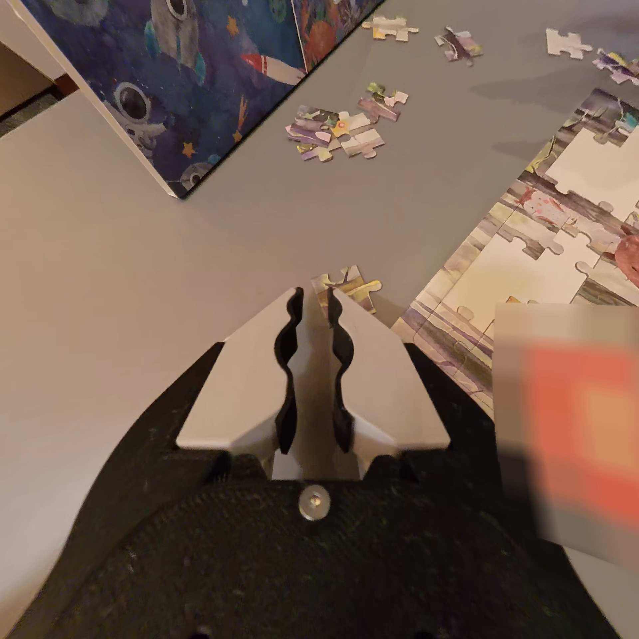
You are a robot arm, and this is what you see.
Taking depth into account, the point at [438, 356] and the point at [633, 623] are 0.145 metres apart.
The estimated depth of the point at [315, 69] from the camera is 0.223 metres.
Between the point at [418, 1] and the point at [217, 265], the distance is 0.322 metres.
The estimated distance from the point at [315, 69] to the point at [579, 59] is 0.237 metres.
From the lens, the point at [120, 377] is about 0.147 metres away.
